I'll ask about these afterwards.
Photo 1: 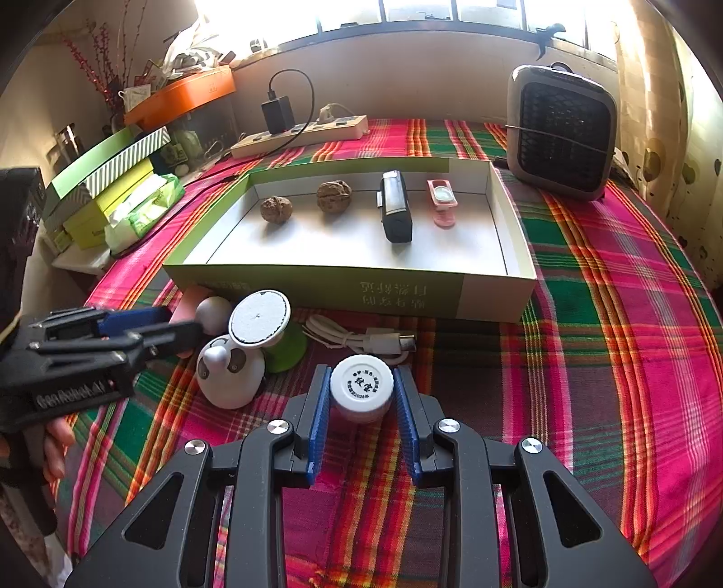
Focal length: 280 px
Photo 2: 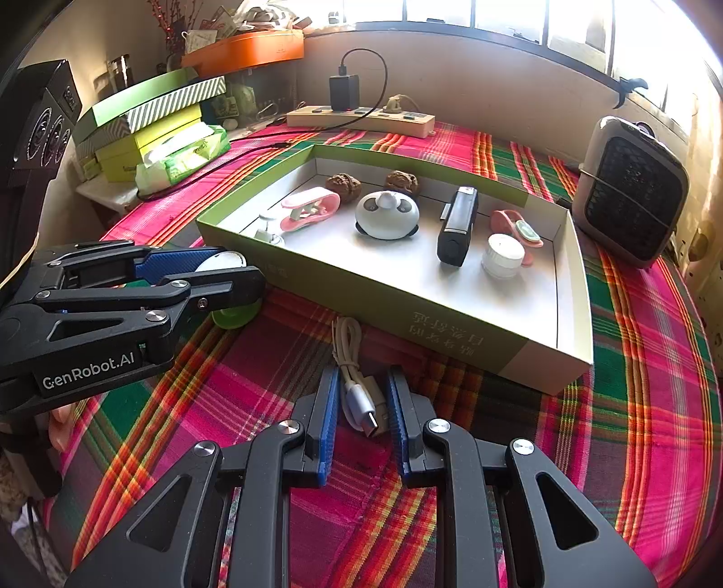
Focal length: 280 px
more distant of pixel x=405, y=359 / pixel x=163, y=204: Pixel x=163, y=204
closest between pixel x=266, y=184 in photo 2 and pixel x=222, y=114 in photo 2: Pixel x=266, y=184 in photo 2
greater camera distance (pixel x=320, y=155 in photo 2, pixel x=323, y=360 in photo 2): Pixel x=320, y=155 in photo 2
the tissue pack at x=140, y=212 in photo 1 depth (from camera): 0.284 metres
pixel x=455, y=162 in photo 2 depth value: 0.296 metres
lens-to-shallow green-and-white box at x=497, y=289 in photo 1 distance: 0.122 metres
